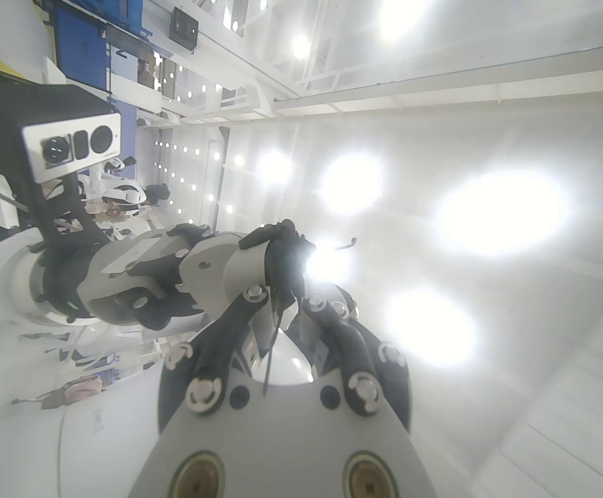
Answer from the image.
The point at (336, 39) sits 4.35 metres from the camera.
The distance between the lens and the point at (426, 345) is 4.13 metres.
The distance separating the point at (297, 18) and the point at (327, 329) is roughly 6.54 metres.
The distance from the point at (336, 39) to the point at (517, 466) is 8.37 metres.
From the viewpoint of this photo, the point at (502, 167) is 3.55 metres away.
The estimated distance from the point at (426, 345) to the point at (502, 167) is 3.46 metres.
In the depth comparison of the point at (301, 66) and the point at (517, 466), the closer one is the point at (517, 466).
